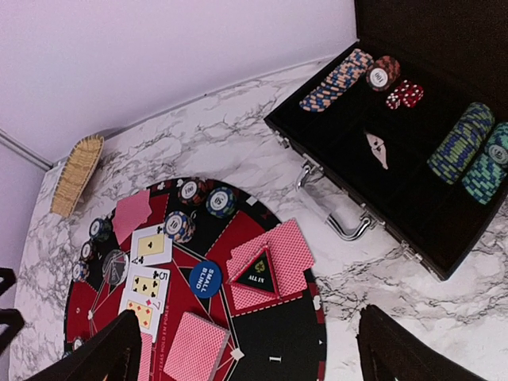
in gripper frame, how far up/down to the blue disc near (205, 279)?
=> 0.159 m down
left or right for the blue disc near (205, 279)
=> Left
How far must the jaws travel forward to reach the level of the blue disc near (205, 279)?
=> 0.184 m
